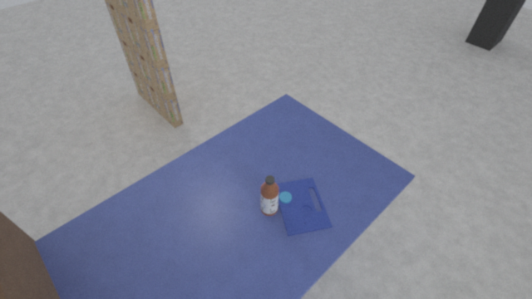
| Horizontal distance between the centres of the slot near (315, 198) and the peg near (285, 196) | 11 cm |
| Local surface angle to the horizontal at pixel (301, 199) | 0 deg |
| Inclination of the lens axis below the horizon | 47 deg |
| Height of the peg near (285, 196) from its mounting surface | 1 cm |
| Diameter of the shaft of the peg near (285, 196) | 5 cm |
